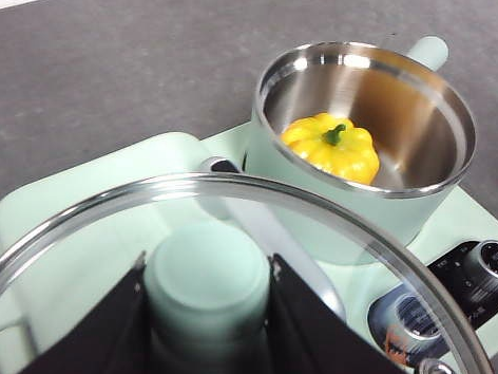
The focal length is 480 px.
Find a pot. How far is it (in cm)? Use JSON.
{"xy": [314, 200], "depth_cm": 17.1}
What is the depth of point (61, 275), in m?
0.162
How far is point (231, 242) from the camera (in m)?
0.112
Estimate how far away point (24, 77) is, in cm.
55.6
